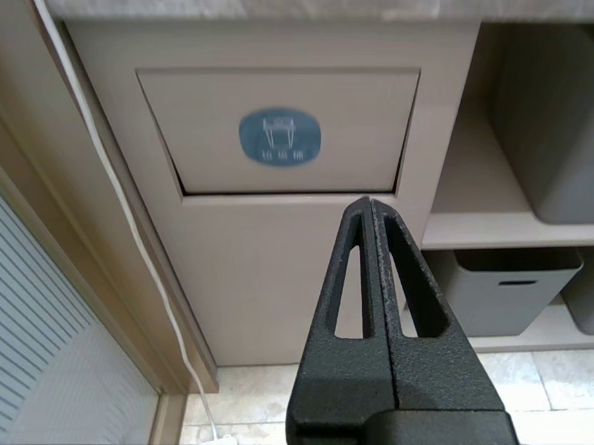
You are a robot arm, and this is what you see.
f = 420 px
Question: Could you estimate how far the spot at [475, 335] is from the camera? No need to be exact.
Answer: 39in.

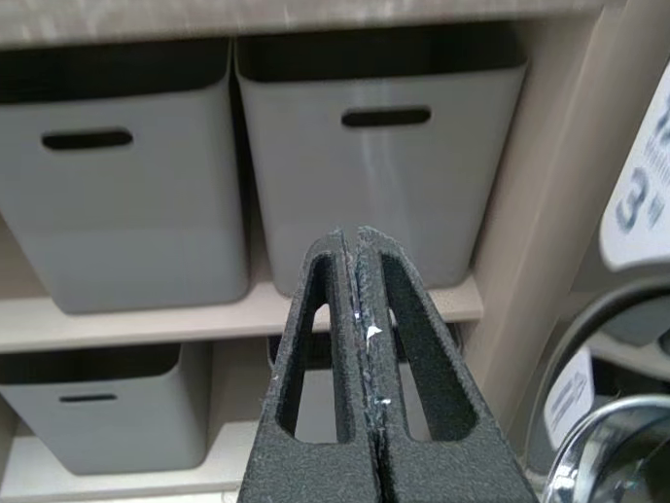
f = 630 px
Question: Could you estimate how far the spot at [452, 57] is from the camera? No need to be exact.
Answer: 27in.

